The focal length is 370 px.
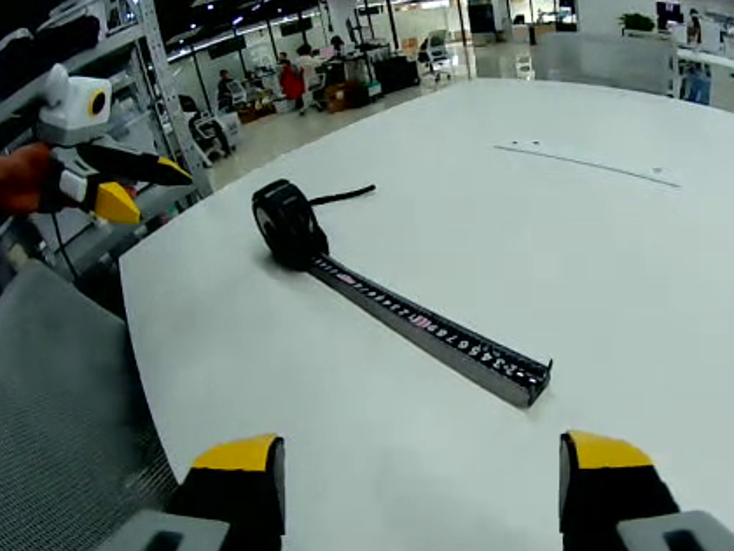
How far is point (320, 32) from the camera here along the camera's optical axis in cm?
543.0

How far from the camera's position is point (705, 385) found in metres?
0.16

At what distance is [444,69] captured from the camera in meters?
4.76

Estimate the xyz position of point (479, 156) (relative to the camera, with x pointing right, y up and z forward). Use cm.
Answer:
(16.7, 18.1, 52.1)

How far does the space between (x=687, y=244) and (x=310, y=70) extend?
226.81 inches

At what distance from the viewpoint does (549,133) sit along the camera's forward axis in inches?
21.65

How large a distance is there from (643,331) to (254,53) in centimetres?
686.2

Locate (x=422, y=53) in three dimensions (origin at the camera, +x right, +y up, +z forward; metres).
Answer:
(0.719, 3.341, 4.812)

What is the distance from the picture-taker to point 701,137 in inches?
17.13

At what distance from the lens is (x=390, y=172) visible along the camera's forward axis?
0.55m

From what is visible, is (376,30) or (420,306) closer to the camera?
(420,306)

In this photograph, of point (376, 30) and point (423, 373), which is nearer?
point (423, 373)

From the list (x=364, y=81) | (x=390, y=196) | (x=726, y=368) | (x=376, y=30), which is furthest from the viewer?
(x=376, y=30)

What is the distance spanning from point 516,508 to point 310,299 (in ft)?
0.82

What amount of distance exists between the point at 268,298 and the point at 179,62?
672.2 cm

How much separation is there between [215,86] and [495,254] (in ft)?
21.76

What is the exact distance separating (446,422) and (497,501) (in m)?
0.06

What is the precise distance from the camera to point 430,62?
470.5cm

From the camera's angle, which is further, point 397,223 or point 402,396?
point 397,223

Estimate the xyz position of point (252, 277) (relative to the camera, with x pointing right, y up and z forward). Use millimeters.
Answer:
(-131, -3, 410)

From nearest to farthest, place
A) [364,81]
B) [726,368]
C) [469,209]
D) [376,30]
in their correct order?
1. [726,368]
2. [469,209]
3. [364,81]
4. [376,30]

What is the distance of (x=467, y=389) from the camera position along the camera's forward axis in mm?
228

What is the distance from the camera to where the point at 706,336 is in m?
0.18
